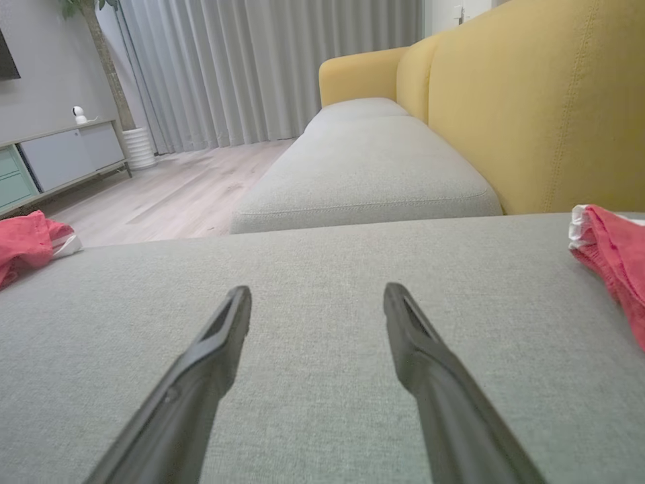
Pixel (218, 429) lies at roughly nineteen centimetres from the camera.
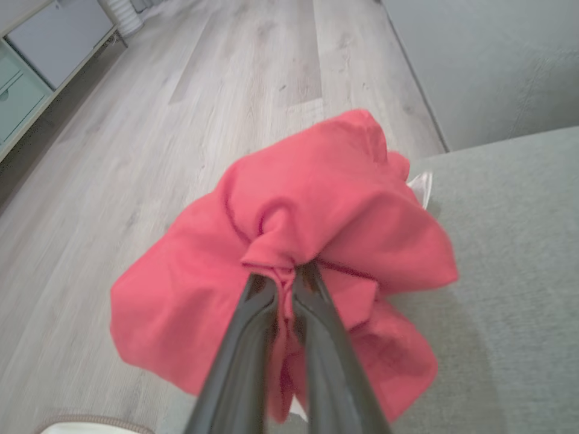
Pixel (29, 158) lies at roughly one hundred sixty centimetres from the camera.
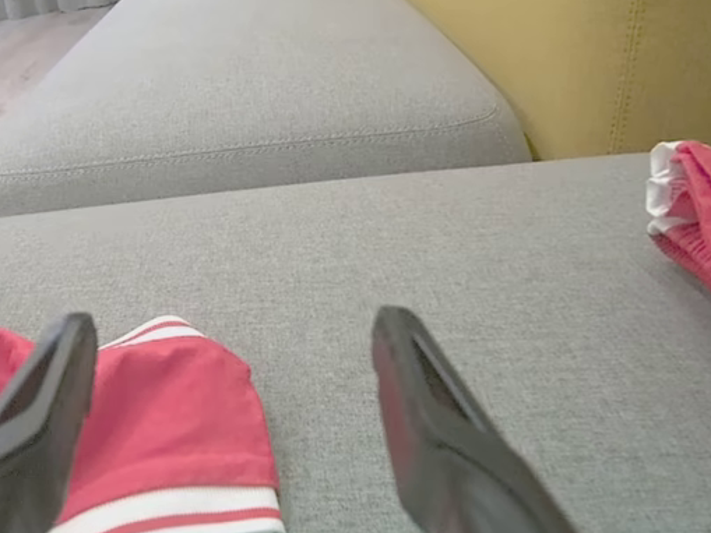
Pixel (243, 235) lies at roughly thirty-seven centimetres from the camera.
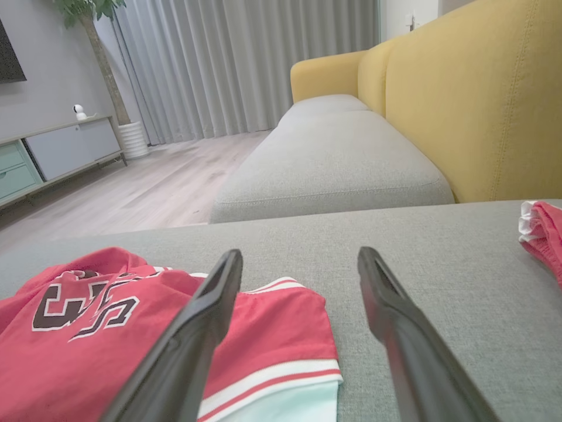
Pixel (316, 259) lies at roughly thirty-one centimetres from the camera.
